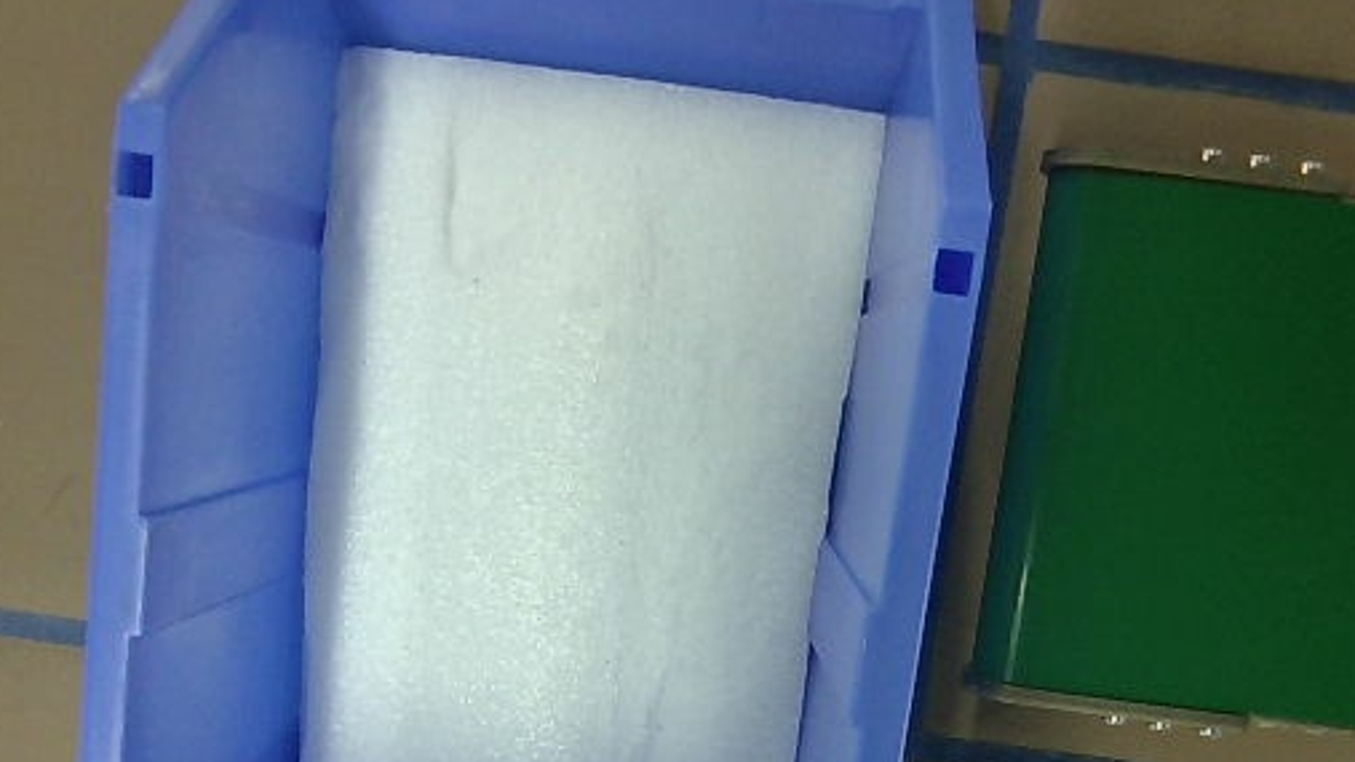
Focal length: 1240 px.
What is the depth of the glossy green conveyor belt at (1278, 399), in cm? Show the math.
True size ≈ 15.2 cm
Endpoints: (1244, 712), (1302, 194)
Apparent size = sqrt((1302 - 1244)^2 + (712 - 194)^2) = 521 px
Distance from the camera = focal length * true size / apparent size = 1240 * 15.2 / 521 = 36.2 cm
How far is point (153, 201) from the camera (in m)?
0.30
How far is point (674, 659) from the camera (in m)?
0.41
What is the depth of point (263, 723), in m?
0.40
